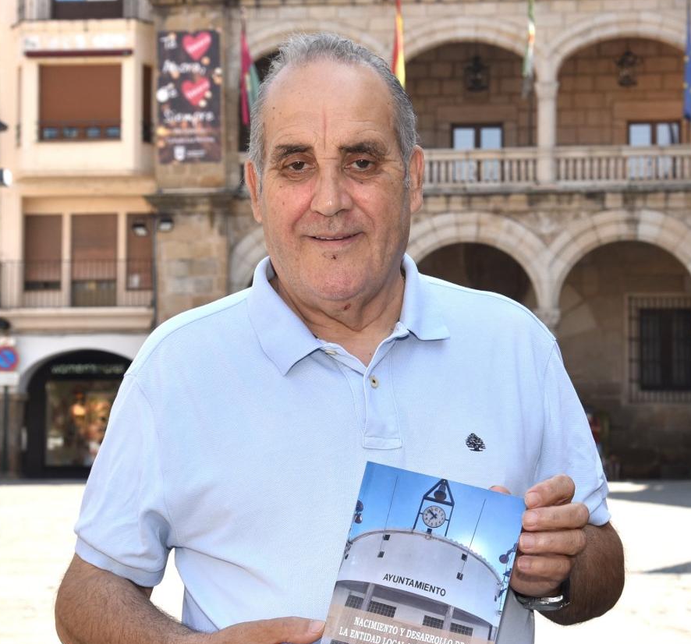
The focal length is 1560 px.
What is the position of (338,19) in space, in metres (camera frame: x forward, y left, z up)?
(29.11, 0.12, 5.65)

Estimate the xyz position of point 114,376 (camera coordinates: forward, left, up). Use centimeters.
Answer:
(3187, 473, -113)

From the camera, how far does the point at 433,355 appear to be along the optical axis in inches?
105

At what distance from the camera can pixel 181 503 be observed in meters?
2.53

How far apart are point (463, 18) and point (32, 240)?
9.92m

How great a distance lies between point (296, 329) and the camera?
2.60 m

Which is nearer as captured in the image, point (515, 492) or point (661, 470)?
point (515, 492)

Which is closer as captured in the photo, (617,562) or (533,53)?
(617,562)

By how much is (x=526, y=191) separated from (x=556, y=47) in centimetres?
283

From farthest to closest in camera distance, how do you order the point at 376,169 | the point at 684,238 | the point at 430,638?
the point at 684,238 → the point at 376,169 → the point at 430,638

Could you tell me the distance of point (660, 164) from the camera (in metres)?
28.1

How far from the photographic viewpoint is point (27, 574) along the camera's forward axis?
43.6 ft

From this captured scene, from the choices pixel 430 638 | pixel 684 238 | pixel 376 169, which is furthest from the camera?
pixel 684 238

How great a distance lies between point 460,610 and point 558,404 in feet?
1.93

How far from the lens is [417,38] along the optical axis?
28.9 m

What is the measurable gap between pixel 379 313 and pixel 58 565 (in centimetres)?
1166

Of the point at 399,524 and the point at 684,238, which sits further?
the point at 684,238

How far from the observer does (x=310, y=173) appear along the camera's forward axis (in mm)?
2650

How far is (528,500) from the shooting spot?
94.3 inches

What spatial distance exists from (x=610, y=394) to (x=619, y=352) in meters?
0.87

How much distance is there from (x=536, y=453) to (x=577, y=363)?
29044 millimetres

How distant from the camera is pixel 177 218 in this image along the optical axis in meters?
28.8

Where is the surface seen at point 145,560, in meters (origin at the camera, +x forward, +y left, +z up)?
(2.55, 0.33, -0.39)
